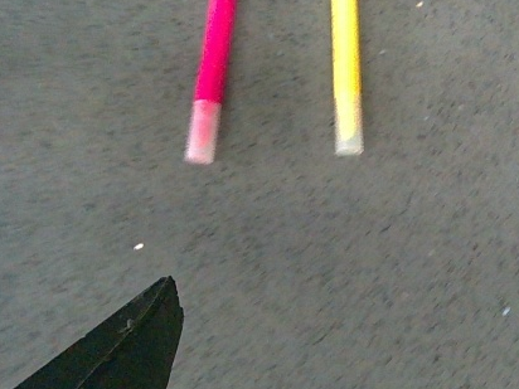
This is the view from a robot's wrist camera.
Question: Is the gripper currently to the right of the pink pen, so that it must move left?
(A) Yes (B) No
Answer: A

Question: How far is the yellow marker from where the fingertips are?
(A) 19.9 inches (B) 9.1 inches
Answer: B

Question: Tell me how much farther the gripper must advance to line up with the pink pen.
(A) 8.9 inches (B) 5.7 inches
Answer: A

